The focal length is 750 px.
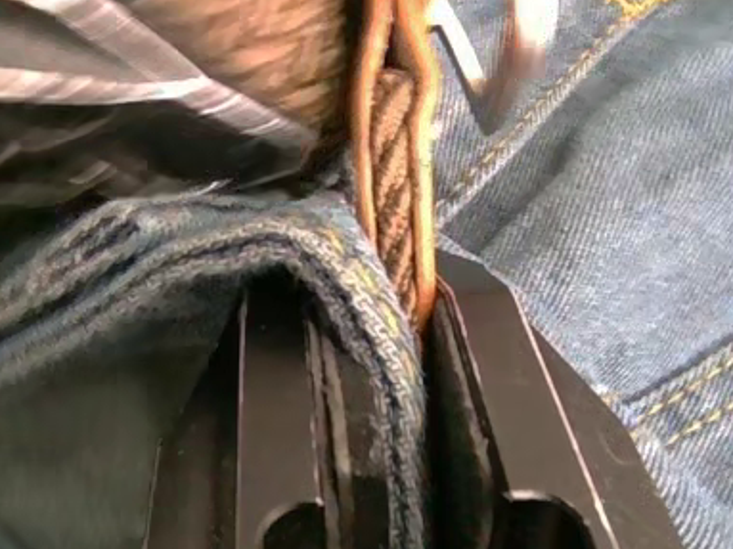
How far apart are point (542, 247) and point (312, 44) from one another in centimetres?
8.5

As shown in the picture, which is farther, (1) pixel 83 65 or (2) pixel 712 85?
(2) pixel 712 85

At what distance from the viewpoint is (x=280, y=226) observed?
0.07m

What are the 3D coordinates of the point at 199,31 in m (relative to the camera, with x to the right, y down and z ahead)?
(-0.016, -0.023, 0.071)

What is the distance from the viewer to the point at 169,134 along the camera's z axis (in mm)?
75

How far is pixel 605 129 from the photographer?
0.17 meters

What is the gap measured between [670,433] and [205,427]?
10.1 centimetres

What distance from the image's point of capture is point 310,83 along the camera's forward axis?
0.247 ft

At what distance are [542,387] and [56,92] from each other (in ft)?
0.17

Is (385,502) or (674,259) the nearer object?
(385,502)

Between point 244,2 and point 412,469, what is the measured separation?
0.05 m

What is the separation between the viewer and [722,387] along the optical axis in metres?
0.14

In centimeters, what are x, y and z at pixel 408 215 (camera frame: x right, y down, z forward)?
(0.4, -0.6, 7.5)

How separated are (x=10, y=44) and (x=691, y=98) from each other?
0.15 m

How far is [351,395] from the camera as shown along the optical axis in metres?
0.07

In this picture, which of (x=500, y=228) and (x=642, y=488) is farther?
(x=500, y=228)

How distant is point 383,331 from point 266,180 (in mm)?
23

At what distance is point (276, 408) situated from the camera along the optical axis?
62 millimetres

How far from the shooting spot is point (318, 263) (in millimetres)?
68

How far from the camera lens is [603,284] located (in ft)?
0.48

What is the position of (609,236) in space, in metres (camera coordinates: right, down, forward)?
(0.047, -0.007, 0.150)
